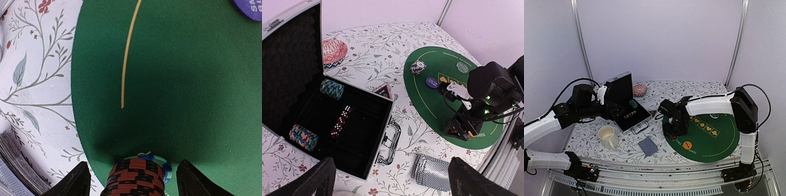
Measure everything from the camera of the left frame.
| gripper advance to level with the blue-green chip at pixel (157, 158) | 0.005m. |
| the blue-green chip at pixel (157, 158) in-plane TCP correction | Right 0.018m, up 0.004m. |
